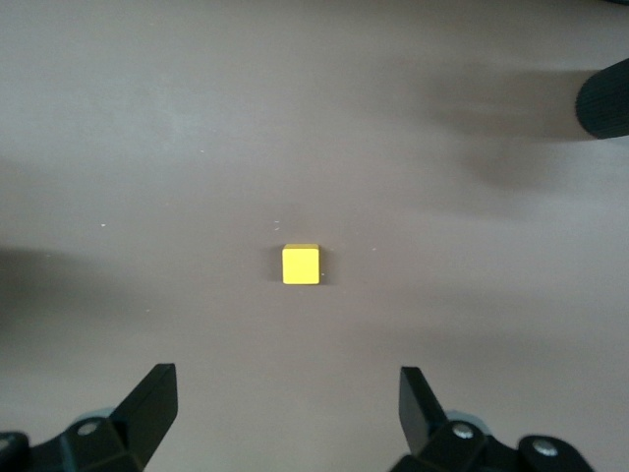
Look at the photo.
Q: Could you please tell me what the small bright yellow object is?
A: A cube-shaped block
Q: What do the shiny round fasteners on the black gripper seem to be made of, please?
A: Metal
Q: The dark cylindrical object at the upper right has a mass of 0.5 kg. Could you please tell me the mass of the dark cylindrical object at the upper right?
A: 0.5 kg
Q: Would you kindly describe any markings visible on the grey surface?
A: It has a few tiny white specks scattered across it.
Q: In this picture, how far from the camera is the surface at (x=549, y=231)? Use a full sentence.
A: In this image, the depth of the surface at (x=549, y=231) is roughly 558 millimeters.
